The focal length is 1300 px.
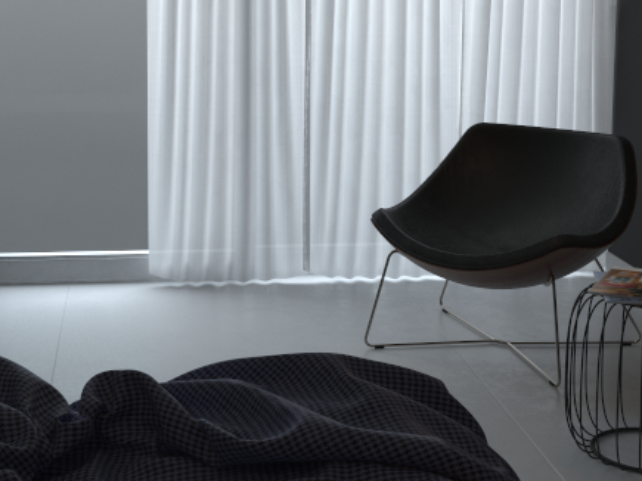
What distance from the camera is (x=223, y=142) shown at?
4.98 m

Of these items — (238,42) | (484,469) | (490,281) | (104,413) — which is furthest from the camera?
(238,42)

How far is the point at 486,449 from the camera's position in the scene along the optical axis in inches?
79.9

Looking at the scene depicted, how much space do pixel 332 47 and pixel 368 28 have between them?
0.16 m

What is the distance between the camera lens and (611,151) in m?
4.37

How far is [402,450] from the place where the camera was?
71.6 inches

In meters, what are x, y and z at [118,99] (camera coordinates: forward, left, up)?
(5.03, 0.79, 0.55)

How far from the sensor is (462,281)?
408 centimetres

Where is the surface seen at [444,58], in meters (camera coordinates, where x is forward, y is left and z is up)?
(5.07, -0.49, 0.71)

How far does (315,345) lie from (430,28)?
1416mm

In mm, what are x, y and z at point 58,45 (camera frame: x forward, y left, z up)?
(4947, 1010, 751)

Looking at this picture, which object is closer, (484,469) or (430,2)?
(484,469)

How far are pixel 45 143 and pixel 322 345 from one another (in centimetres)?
145

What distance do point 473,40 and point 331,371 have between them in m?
3.22

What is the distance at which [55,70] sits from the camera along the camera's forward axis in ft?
16.3

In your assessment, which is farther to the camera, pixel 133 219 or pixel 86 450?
pixel 133 219

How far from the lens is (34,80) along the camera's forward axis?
4963mm

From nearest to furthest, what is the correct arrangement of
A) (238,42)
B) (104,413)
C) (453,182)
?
(104,413)
(453,182)
(238,42)

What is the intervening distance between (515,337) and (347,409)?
101 inches

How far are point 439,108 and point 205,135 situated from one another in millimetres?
912

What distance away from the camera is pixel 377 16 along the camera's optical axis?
4.98 meters

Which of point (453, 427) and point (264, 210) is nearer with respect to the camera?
point (453, 427)

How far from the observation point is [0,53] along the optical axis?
492cm
